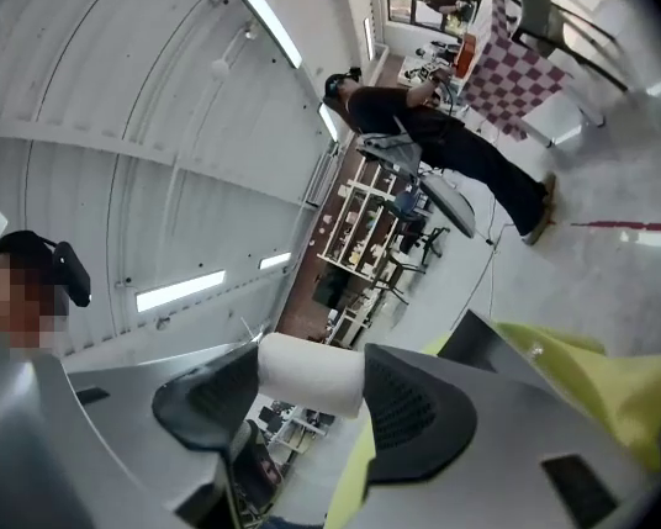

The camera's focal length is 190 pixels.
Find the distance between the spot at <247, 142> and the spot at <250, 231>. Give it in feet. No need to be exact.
5 ft

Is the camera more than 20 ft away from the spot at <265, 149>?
nope

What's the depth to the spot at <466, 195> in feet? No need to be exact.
7 ft

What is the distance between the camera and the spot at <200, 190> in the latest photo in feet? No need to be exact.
6 ft

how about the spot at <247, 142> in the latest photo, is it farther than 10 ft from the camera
nope

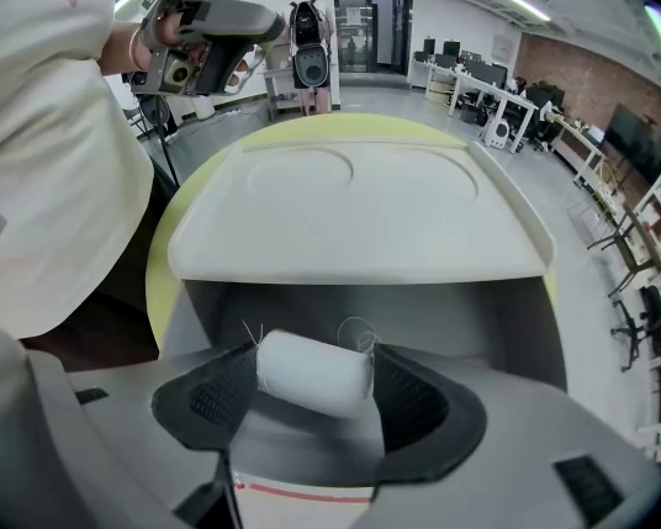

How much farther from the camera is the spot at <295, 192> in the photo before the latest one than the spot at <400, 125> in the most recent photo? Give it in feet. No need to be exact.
11 ft

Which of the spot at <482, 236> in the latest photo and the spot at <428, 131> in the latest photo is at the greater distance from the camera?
the spot at <428, 131> in the latest photo

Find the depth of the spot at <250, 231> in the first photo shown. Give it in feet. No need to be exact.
10 ft

